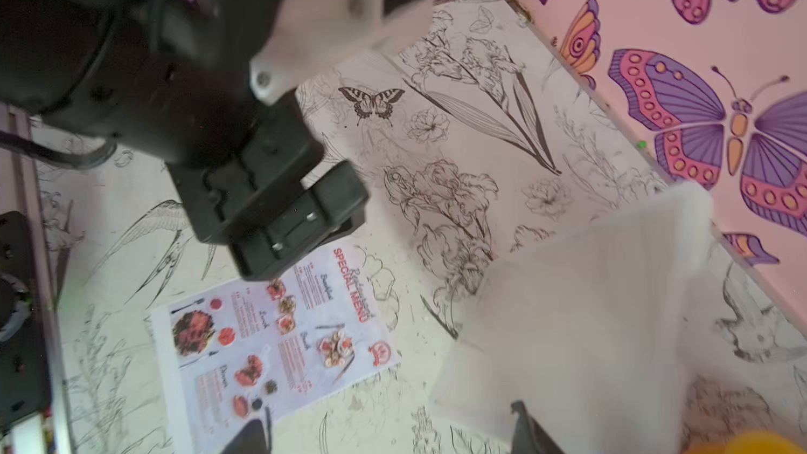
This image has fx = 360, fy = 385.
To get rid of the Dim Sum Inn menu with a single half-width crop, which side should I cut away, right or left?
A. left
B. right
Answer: A
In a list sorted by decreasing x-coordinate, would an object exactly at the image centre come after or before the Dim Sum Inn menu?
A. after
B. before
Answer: B
